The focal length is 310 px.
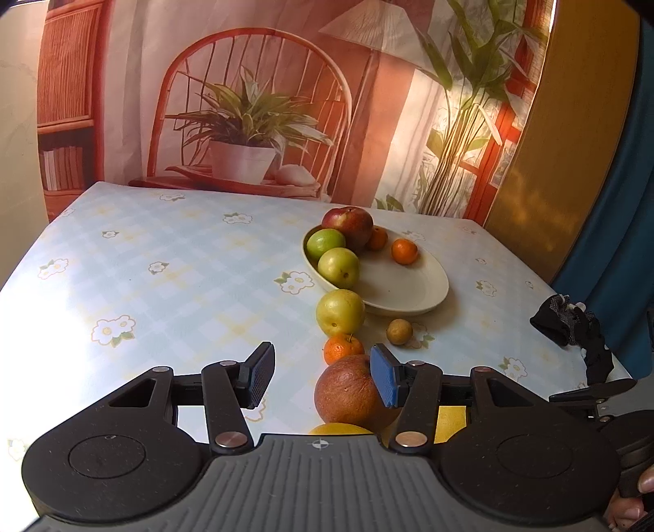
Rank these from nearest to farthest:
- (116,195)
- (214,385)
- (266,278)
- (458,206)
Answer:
(214,385), (266,278), (116,195), (458,206)

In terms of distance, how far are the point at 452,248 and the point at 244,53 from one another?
51.2 cm

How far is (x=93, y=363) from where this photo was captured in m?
0.187

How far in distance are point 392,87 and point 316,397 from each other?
1.904 ft

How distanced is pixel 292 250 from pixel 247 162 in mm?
285

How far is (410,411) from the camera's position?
70 mm

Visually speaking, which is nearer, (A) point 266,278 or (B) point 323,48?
(A) point 266,278

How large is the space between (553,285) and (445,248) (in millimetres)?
574

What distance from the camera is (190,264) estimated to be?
1.034 feet

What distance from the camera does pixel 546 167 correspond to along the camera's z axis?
2.075 feet

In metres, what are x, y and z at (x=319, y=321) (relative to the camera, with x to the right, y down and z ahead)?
(-0.003, 0.038, 0.265)

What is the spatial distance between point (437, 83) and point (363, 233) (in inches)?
17.04

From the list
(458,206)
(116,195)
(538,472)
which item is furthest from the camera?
(458,206)

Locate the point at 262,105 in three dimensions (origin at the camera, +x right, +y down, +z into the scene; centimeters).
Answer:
(-11.3, -31.7, 49.8)

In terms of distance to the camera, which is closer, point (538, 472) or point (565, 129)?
point (538, 472)

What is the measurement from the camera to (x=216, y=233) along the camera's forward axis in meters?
0.378

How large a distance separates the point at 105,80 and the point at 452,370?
2.341 feet

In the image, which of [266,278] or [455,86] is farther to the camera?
[455,86]

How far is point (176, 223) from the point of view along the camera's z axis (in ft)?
1.236

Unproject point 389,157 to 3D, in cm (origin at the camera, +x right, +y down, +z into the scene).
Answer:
(14.4, -26.0, 62.3)

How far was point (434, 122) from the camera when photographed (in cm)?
58.4

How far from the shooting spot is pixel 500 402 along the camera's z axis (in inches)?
2.98

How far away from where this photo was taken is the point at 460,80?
0.524 m
